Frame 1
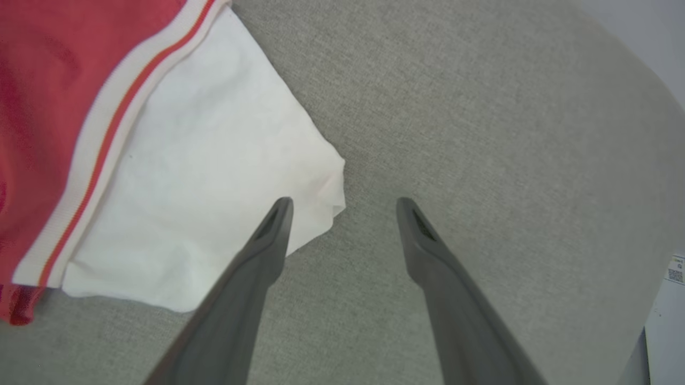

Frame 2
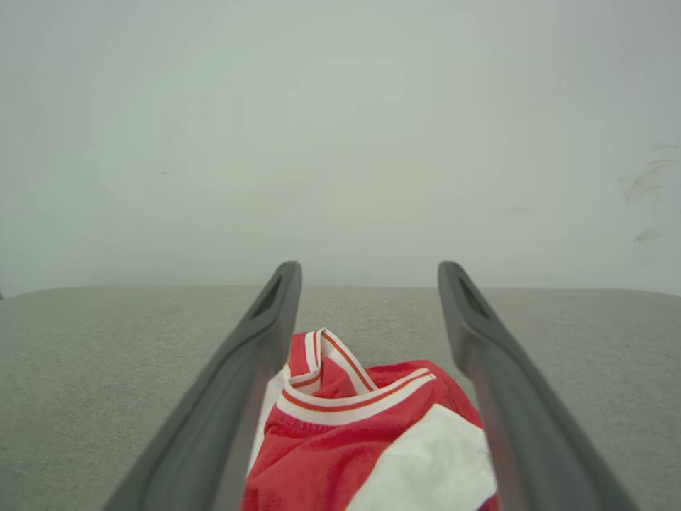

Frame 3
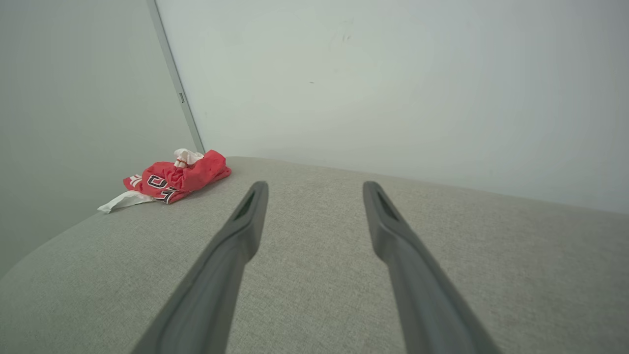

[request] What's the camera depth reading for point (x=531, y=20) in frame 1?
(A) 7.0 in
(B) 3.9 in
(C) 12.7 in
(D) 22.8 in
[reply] A
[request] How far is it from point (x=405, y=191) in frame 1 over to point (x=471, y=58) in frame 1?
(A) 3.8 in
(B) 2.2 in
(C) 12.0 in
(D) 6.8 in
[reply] A
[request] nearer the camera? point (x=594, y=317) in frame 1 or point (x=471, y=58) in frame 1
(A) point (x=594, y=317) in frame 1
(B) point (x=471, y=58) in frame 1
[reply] B
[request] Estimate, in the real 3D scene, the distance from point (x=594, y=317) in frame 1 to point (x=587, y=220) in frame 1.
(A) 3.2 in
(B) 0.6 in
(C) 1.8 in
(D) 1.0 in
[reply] A
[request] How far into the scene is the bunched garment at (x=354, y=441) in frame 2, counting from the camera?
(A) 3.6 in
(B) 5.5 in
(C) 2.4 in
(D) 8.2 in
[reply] D
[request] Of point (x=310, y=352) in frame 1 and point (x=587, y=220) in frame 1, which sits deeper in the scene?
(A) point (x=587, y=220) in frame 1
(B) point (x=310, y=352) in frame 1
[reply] A
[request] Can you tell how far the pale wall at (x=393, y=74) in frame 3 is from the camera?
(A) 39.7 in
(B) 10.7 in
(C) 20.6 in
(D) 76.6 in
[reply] C
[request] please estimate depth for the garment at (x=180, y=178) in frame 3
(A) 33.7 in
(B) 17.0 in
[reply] B
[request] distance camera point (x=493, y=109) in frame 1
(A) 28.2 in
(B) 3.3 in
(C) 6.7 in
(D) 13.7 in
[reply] C
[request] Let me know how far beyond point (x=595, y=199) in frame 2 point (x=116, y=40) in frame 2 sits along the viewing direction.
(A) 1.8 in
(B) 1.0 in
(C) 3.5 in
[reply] C
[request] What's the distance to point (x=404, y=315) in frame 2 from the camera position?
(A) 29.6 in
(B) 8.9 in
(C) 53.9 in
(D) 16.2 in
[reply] D
